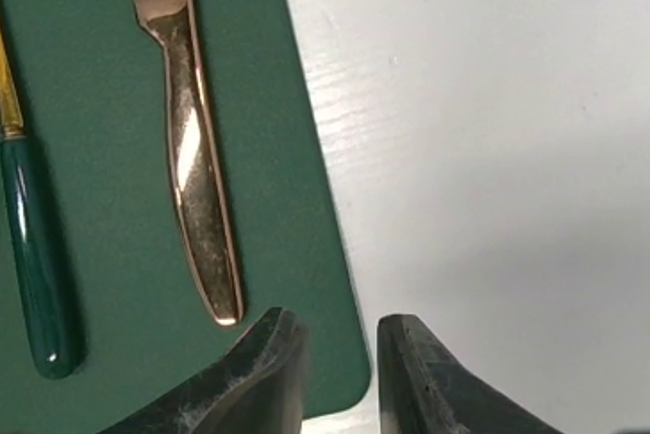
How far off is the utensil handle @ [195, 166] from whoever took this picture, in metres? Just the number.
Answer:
0.229
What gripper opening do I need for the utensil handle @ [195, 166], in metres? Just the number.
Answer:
0.016
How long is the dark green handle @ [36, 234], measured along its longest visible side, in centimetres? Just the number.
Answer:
8.1
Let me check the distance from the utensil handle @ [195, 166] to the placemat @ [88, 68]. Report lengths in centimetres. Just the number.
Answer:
4.9
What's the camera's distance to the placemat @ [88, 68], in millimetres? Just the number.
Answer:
232
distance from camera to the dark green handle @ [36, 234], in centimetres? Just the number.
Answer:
23.0
